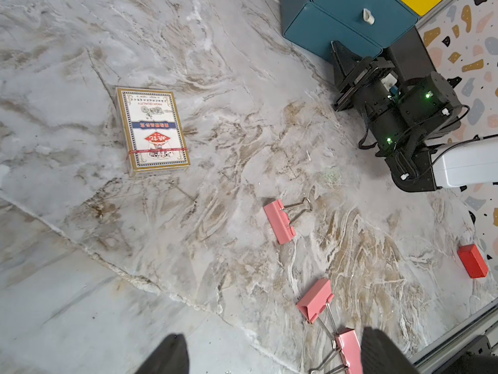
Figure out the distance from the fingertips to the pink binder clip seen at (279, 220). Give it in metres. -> About 0.27m
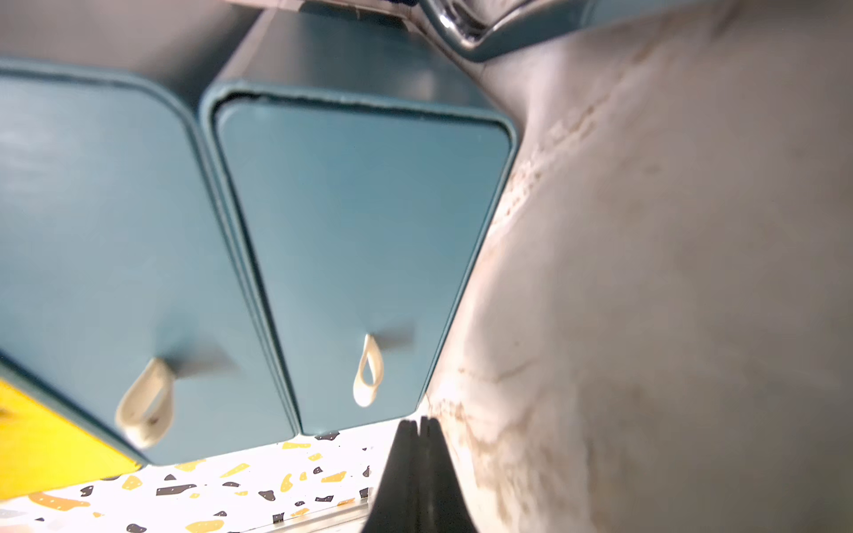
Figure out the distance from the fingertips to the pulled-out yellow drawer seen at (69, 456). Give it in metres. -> About 0.16m
